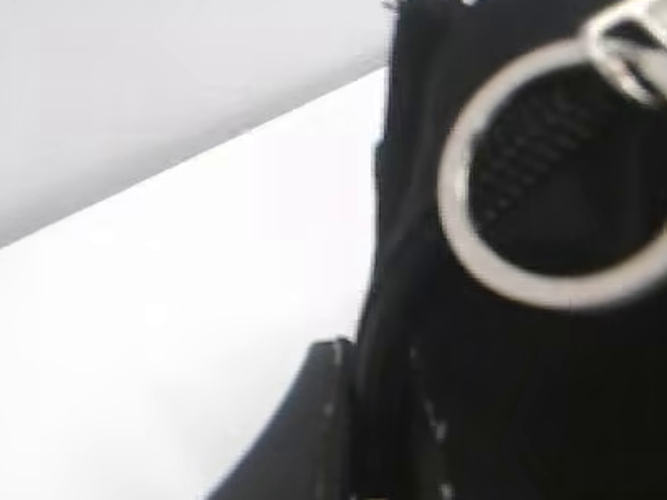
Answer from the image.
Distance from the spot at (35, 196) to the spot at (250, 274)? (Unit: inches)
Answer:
6 inches
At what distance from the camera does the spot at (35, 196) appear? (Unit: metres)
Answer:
0.45 metres
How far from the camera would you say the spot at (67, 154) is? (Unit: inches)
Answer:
18 inches
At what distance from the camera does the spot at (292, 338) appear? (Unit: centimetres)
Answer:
35 centimetres
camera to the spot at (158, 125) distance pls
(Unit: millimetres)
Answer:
477 millimetres
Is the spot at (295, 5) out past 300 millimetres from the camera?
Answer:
yep
